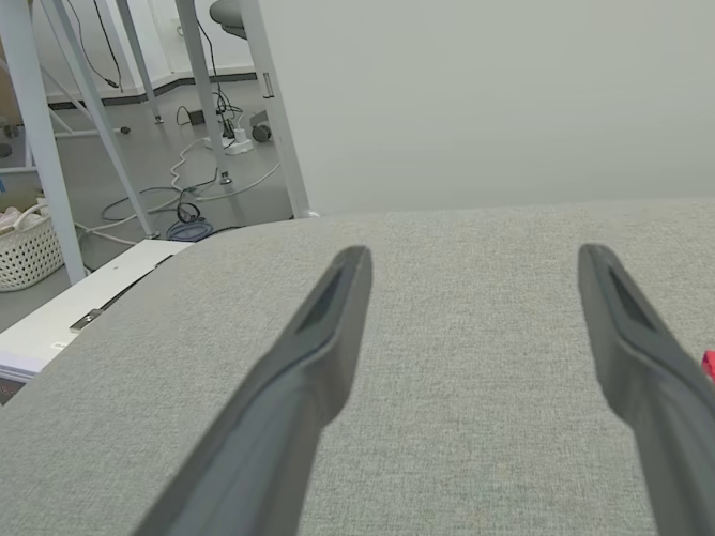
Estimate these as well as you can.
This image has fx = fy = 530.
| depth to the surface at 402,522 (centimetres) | 23.8 |
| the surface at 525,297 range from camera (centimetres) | 34.0 |
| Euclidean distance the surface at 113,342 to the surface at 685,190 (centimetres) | 67.9 |
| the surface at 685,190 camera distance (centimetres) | 64.1 |
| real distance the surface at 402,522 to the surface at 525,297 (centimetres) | 16.5 |
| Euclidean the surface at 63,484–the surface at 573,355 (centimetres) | 28.5 |
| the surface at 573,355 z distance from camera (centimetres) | 28.6 |
